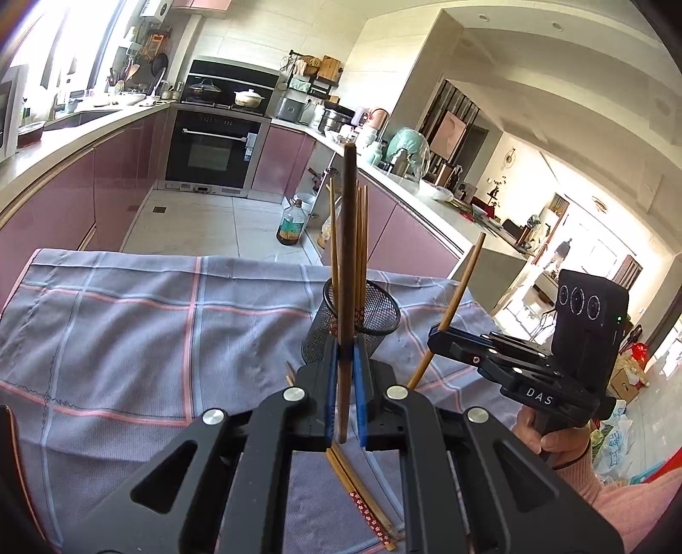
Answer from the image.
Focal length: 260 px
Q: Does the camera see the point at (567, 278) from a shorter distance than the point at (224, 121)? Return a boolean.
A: true
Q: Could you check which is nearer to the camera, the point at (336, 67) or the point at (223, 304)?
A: the point at (223, 304)
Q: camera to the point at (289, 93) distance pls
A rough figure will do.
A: about 217 centimeters
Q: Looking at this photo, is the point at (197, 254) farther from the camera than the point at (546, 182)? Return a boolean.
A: false
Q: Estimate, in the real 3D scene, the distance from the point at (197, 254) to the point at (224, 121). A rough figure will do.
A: about 119 centimeters
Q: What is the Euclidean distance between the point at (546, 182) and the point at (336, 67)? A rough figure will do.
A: about 493 centimeters
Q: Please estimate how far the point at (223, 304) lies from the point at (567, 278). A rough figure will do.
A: about 39 centimeters
